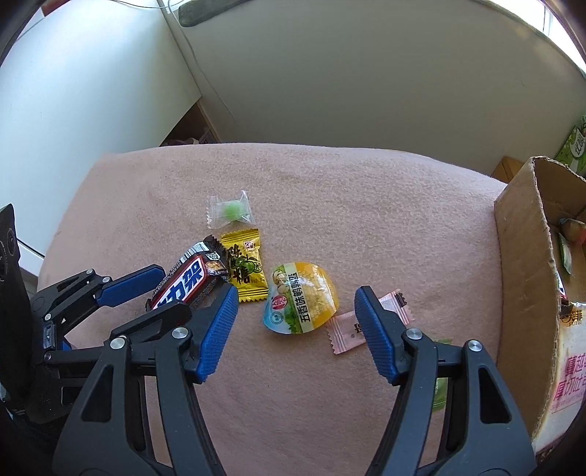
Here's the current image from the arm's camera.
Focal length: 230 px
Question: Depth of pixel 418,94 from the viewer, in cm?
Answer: Looks like 41.3 centimetres.

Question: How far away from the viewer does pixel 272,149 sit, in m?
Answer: Pixel 272,149 sits about 0.198 metres away.

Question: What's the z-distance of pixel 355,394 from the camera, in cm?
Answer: Roughly 10.0 centimetres from the viewpoint.

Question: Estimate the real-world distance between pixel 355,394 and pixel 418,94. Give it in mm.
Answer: Roughly 590 millimetres.

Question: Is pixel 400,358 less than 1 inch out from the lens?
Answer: No

